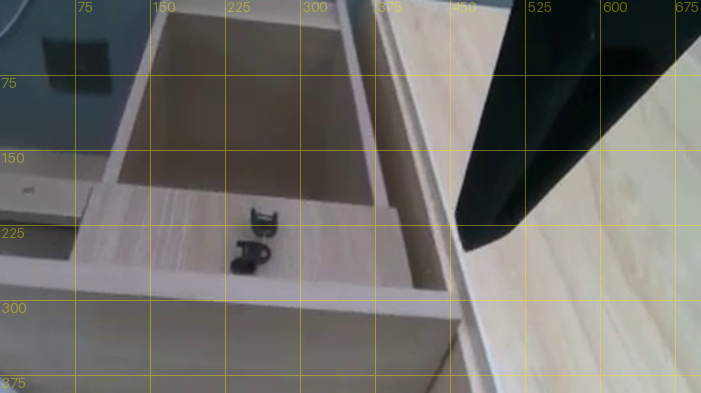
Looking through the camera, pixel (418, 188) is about 63.2 centimeters away.
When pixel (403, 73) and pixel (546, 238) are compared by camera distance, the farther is pixel (403, 73).
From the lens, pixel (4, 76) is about 101.1 centimeters away.
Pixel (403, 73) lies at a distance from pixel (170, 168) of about 45.4 centimeters.
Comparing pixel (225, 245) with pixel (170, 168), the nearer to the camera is pixel (225, 245).
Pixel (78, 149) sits 110.1 centimeters from the camera.
